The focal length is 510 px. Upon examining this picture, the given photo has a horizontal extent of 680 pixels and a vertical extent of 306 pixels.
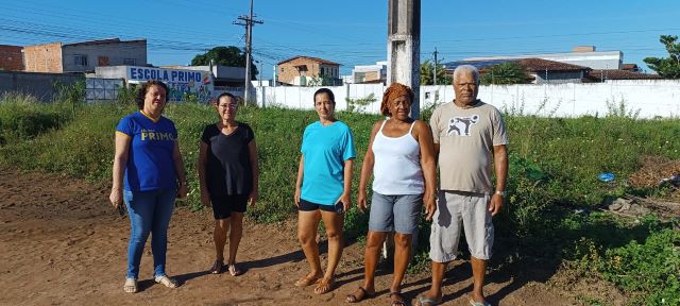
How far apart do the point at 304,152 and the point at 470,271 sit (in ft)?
5.21

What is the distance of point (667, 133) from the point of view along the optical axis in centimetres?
1152

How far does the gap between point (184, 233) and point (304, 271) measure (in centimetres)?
179

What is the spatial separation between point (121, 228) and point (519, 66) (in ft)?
108

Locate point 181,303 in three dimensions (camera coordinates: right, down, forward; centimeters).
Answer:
(-110, 104, 353)

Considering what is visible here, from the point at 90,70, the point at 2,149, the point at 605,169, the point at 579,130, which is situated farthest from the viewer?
the point at 90,70

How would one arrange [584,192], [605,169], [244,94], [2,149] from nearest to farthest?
[584,192] < [605,169] < [2,149] < [244,94]

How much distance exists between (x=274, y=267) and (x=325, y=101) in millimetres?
1567

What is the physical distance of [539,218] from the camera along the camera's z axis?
4.57 m

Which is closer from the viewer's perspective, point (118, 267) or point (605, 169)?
point (118, 267)

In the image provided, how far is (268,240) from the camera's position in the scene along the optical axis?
4.96 m

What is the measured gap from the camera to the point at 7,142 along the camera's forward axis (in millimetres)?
10242

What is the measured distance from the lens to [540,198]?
4.94 m

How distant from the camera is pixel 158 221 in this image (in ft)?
12.3

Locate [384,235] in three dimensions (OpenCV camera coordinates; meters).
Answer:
(0.29, 0.55, 3.40)

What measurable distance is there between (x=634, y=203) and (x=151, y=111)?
5.37m

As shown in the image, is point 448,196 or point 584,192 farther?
point 584,192

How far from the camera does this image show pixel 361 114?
62.4 feet

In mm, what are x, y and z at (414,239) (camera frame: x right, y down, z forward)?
(597, 690, 4074)

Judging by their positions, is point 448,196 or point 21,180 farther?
point 21,180

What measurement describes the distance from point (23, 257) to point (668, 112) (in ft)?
73.4

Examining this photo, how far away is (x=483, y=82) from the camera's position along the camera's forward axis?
32.3 m

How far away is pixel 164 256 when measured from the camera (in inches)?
153
